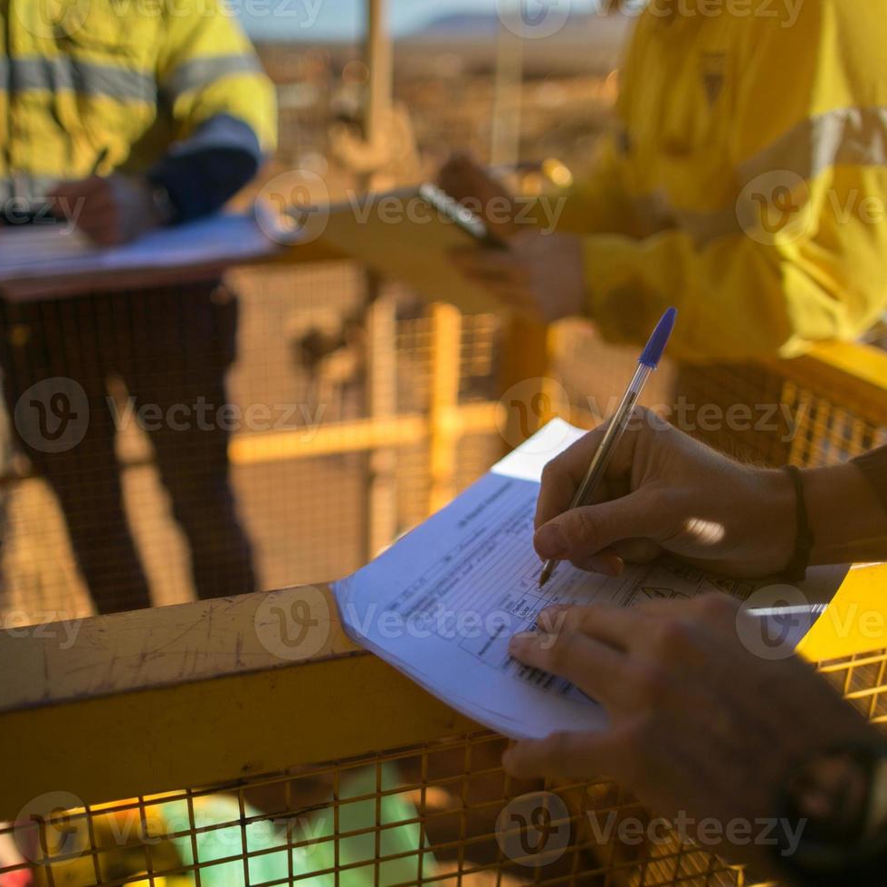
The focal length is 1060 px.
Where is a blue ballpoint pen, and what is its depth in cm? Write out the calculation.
Pixel: (620, 421)
Edges: (540, 586), (673, 309)
Span in pixels = sqrt((673 - 540)^2 + (586 - 309)^2) = 307 px
True span: about 15.7 cm
Distance = focal length * true span / span in pixels = 1060 * 15.7 / 307 = 54.2 cm
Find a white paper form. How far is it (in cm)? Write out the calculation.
Pixel: (502, 597)
Edges: (343, 609), (842, 577)
Span in pixels = sqrt((842 - 343)^2 + (609 - 577)^2) = 500 px
True span: about 25.2 cm
Distance = focal length * true span / span in pixels = 1060 * 25.2 / 500 = 53.4 cm
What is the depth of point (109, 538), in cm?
140.0
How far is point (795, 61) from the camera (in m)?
0.795
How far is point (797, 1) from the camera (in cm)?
79.4
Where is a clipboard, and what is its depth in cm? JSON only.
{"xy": [105, 268], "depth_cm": 102.3}
